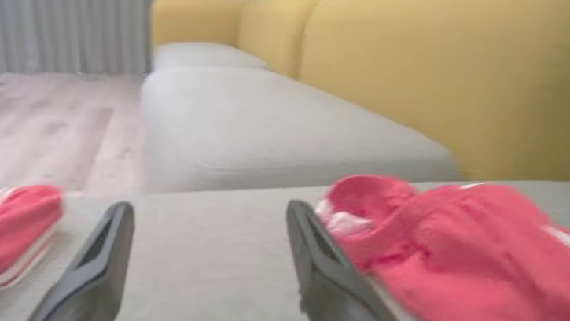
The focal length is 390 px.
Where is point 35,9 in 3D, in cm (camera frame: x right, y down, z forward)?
(-210.0, -130.3, 298.2)

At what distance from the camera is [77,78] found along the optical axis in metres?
3.01

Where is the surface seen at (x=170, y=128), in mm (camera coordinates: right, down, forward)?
(-249, -70, 816)

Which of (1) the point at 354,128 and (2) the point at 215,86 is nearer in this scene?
(1) the point at 354,128

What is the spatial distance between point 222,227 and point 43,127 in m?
1.80

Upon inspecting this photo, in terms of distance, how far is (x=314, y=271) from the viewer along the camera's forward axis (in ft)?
0.28

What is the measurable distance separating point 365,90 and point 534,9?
1.685 feet

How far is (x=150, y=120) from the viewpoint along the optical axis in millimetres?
1059

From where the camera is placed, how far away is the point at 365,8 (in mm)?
1272

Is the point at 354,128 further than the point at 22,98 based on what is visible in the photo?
No

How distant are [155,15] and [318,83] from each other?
1.70m

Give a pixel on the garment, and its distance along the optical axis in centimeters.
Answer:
[491, 275], 26.7 centimeters

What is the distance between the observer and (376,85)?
1180 millimetres

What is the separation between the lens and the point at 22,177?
3.964 ft

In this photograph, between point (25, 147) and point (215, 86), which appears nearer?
point (215, 86)

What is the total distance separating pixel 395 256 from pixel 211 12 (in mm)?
2705

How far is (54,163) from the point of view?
135.8cm

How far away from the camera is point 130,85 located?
292.9 cm
